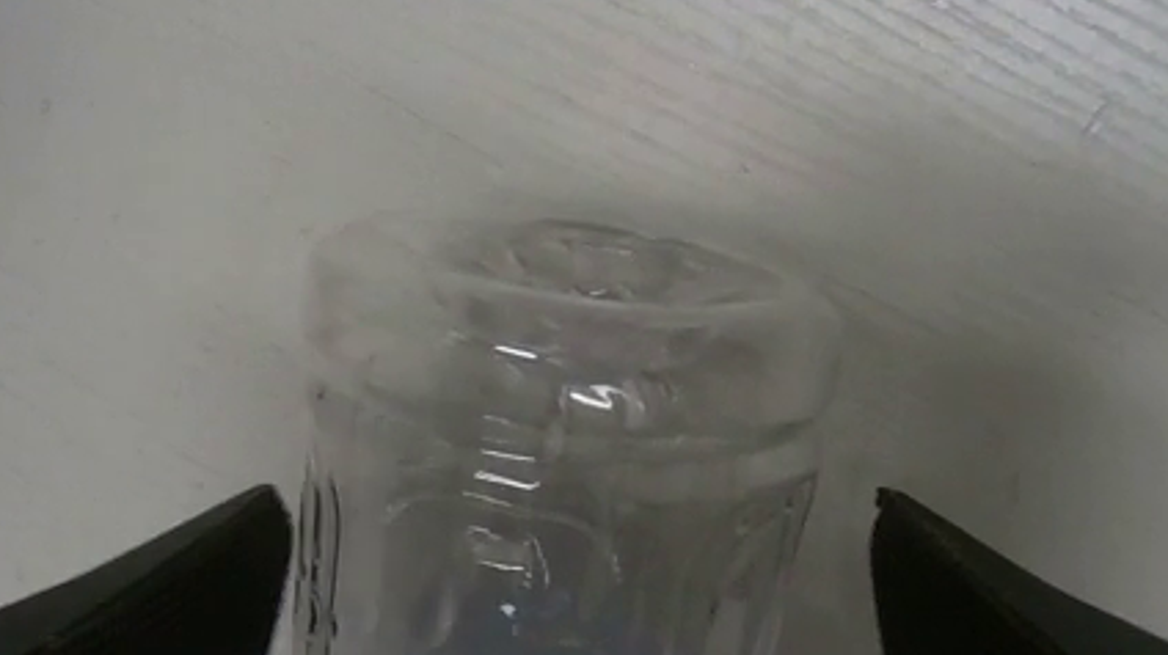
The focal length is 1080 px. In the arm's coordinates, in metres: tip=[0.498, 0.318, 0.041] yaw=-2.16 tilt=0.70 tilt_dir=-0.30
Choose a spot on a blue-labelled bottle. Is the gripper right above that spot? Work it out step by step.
Blue-labelled bottle: at (555, 620)
Spot straight below the gripper: (583, 502)
Error right in the image ~ -0.004 m
Error up in the image ~ -0.018 m
Image right, in the arm's axes = (cos(yaw), sin(yaw)) = (cos(-2.16), sin(-2.16)) = (-0.556, -0.831)
Image up, in the arm's axes = (-sin(yaw), cos(yaw)) = (0.831, -0.556)
Move = error right * image right + error up * image up = -0.004 * (-0.556, -0.831) + (-0.018) * (0.831, -0.556) = (-0.013, 0.013) m
Target = tip + move = (0.498, 0.318) + (-0.013, 0.013) = (0.485, 0.331) m
Length of the move = sqrt((-0.013)**2 + 0.013**2) = 0.018 m
Lined up (within 0.02 m)? 0.018 < 0.02, so yes
